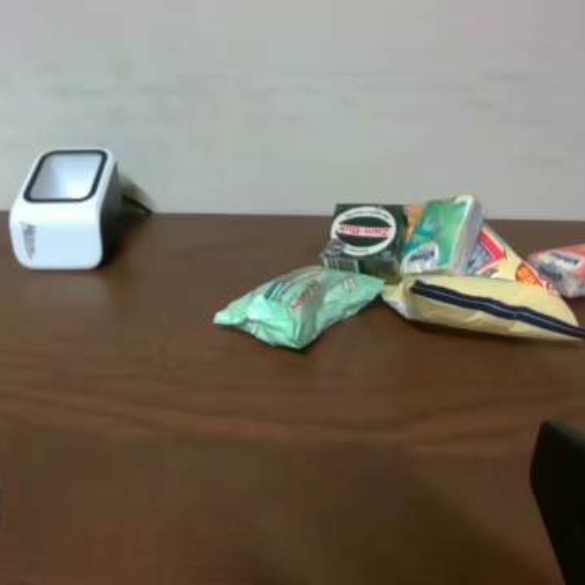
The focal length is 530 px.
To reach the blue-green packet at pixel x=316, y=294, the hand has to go right.
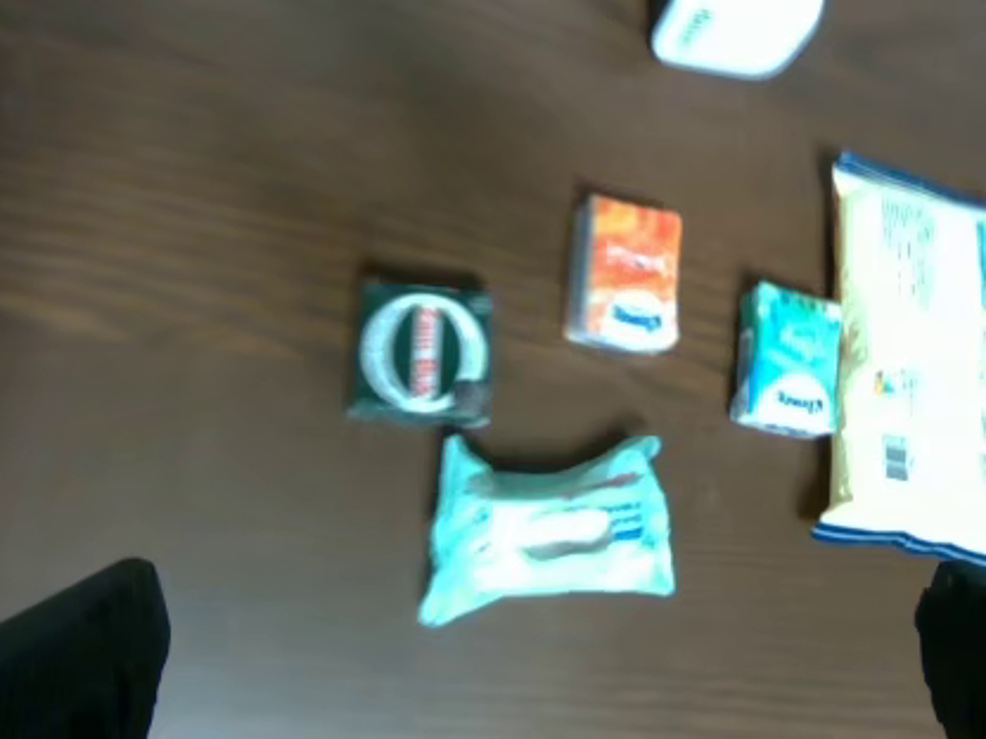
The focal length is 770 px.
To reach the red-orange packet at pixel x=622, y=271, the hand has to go right.
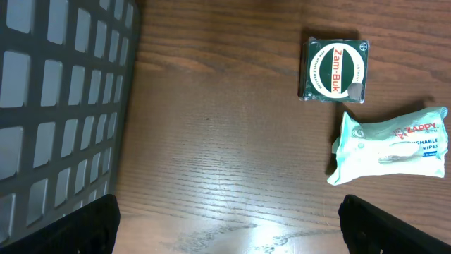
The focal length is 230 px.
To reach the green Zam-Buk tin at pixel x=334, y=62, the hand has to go right.
